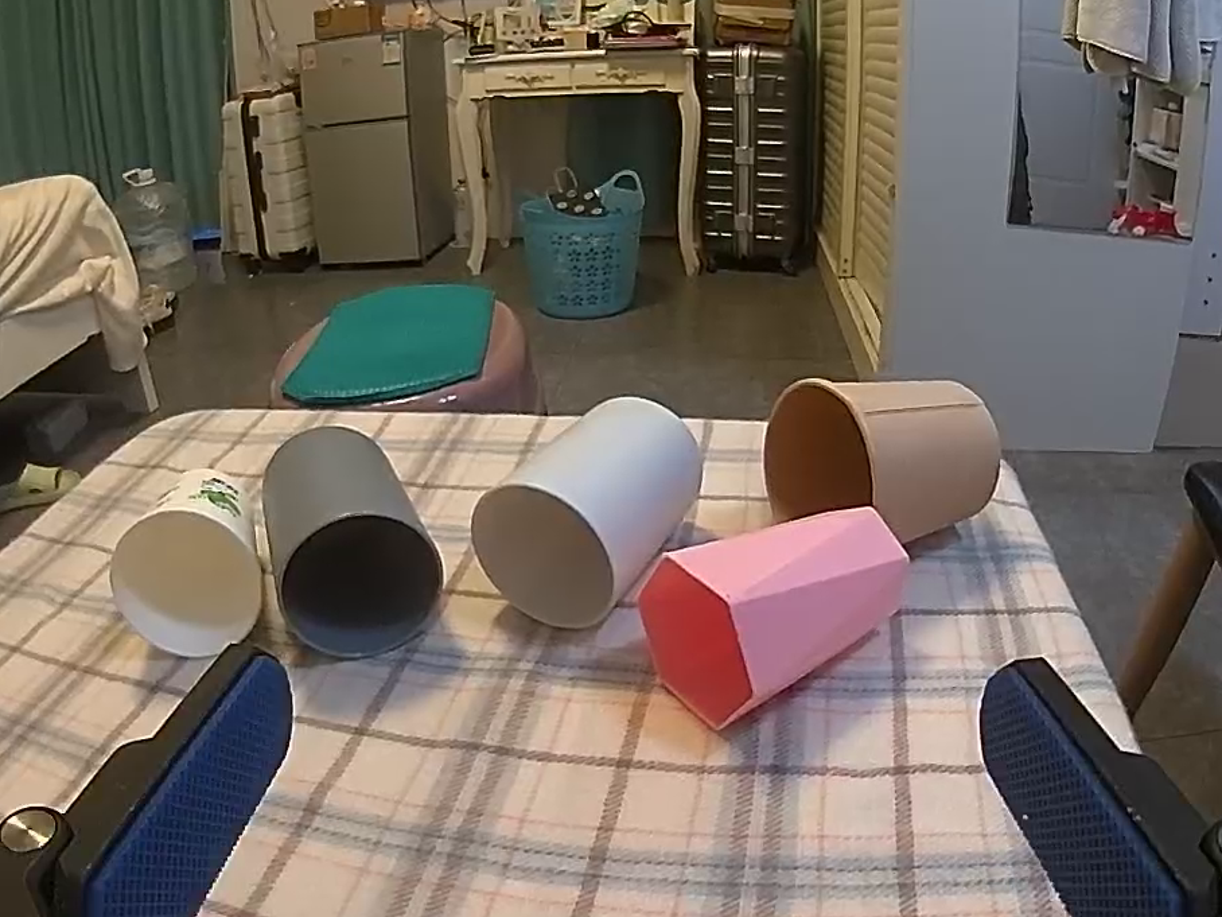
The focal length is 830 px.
(1) Of the plaid-covered table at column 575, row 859 and the pink faceted cup at column 777, row 603, which one is farther from the camera?
Solution: the pink faceted cup
(2) What's the distance from my viewpoint to the brown cup at column 891, row 455? Round it.
Solution: about 34 centimeters
(3) Estimate depth: the plain white cup at column 588, row 509. Round it.
Solution: about 32 centimeters
(4) How long is the brown cup at column 891, row 455? Round it.
Solution: about 12 centimeters
